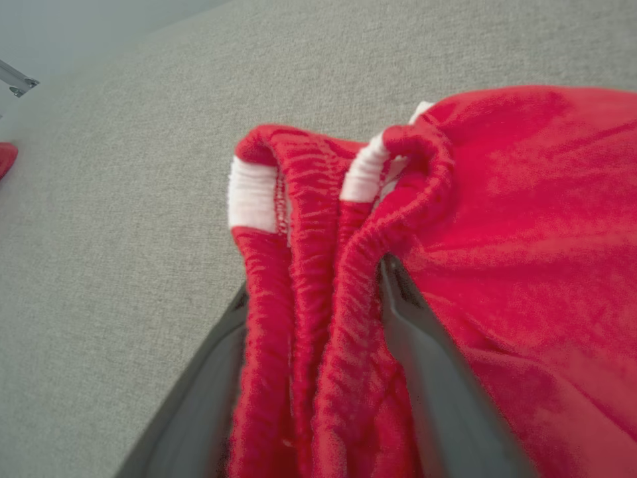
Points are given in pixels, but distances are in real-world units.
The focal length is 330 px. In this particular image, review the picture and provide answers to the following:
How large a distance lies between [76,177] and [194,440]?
0.274 metres

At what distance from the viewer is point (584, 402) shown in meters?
0.094

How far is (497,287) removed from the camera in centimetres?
11.3

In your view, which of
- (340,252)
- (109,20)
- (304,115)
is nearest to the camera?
(340,252)

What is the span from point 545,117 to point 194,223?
0.170 m

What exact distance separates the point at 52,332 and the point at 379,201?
23.1cm

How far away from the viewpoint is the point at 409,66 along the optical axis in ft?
0.530

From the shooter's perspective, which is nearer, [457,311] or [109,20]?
[457,311]

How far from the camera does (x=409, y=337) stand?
7.8cm

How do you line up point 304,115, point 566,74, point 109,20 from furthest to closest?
point 109,20 > point 304,115 > point 566,74

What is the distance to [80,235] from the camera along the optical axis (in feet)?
0.745

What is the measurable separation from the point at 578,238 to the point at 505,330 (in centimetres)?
3.9

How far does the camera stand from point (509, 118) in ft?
0.398

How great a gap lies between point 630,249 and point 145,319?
0.694 feet

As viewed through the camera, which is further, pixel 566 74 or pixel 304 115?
pixel 304 115

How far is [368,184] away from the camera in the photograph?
0.359 ft

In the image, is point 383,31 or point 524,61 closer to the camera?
point 524,61

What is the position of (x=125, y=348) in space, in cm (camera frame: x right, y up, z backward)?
(-10.7, -6.1, -17.8)

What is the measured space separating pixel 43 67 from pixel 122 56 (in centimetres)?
57.3

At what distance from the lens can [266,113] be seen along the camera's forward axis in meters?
0.190

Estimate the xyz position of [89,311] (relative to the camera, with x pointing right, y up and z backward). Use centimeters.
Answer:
(-14.2, -4.5, -19.9)

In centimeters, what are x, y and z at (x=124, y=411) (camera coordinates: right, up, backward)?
(-10.2, -9.1, -16.8)

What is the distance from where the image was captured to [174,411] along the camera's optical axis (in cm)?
6.2
